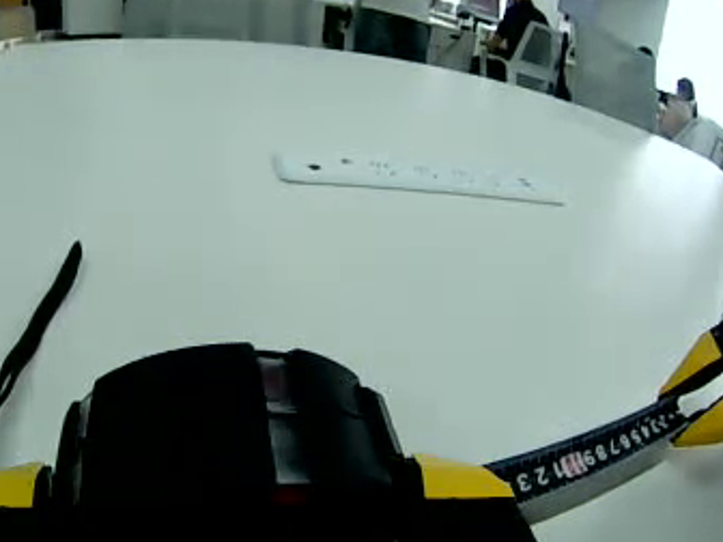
Taking depth into account, the white power strip @ 416,177 and the black tape measure case @ 229,461 are 14.0 inches apart.
From where the picture was taken, the table @ 229,267 is about 9.6 inches away.
Between the black tape measure case @ 229,461 and the white power strip @ 416,177, the nearer to the camera turns out to be the black tape measure case.
Measured from the camera, the spot at 330,315 is 9.2 inches away.
